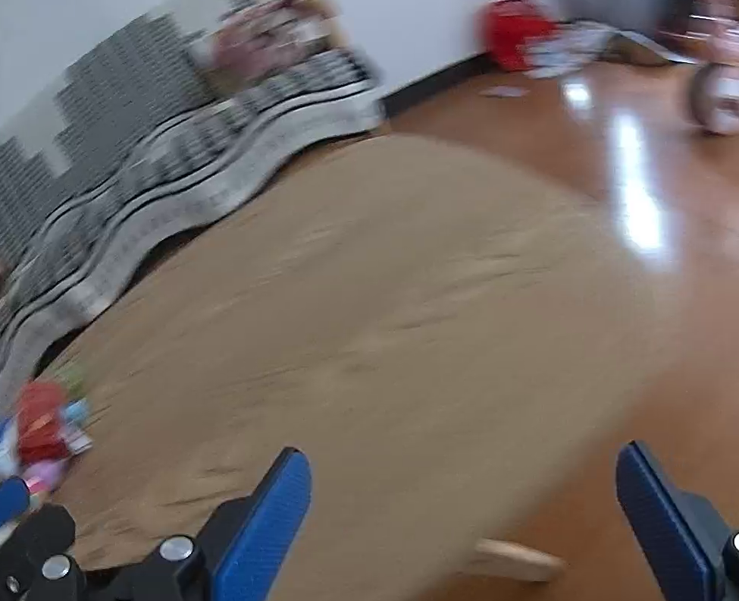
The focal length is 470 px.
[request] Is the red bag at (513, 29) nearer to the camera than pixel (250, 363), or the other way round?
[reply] pixel (250, 363)
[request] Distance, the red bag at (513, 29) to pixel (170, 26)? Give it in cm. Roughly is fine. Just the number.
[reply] 145
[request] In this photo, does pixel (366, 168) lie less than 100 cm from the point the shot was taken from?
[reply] Yes.
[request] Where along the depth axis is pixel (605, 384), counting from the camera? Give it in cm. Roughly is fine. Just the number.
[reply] 21
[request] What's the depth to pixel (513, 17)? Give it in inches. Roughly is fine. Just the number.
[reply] 70
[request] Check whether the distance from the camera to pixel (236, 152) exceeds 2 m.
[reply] No.
